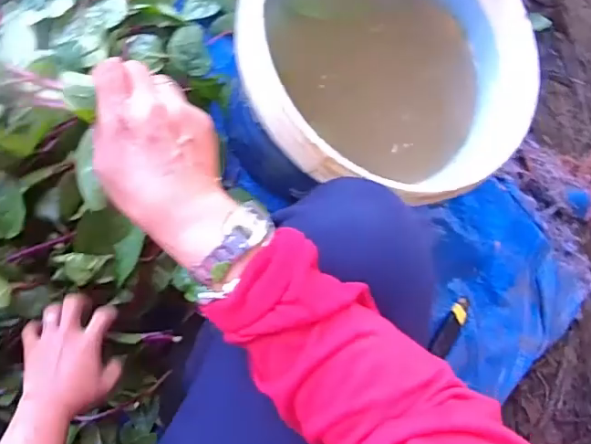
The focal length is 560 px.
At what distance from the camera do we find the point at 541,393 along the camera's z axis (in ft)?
2.821

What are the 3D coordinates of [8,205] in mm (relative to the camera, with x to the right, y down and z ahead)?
(-291, -14, 520)

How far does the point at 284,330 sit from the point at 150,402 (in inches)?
16.54

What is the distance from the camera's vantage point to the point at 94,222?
21.35 inches

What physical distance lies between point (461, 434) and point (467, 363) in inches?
21.40

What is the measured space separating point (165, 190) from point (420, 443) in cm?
21.2

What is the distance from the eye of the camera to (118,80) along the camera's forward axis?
1.121 ft

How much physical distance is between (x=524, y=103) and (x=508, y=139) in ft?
0.144

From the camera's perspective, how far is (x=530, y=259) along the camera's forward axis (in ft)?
2.875

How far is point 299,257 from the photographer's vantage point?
339 mm

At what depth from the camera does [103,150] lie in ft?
1.099

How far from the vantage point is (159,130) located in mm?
340

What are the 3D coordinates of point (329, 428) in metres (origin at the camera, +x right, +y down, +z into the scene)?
(0.025, 0.129, 0.337)

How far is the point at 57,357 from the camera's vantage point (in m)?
0.498

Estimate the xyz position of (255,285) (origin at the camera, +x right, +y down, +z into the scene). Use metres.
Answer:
(-0.023, 0.037, 0.330)

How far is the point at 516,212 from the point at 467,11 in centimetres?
39.9

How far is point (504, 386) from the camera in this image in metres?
0.813
